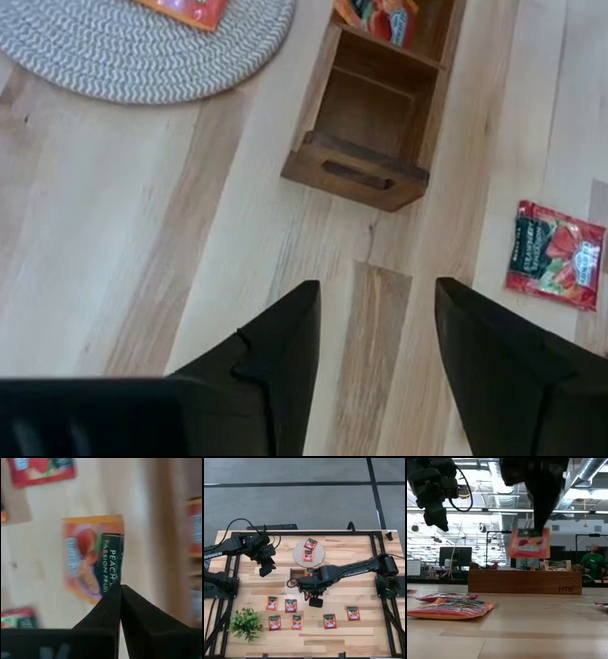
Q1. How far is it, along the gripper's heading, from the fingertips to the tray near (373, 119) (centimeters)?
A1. 19.3

